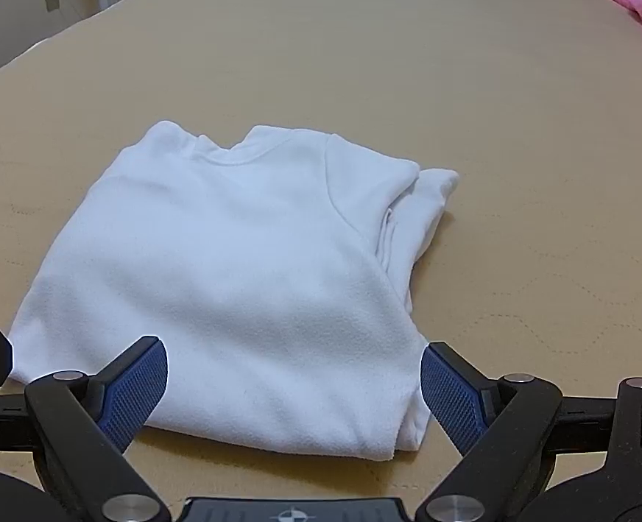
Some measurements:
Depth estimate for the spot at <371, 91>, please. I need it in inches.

about 24.5 in

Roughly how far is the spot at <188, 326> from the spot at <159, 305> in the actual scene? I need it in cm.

about 2.1 cm

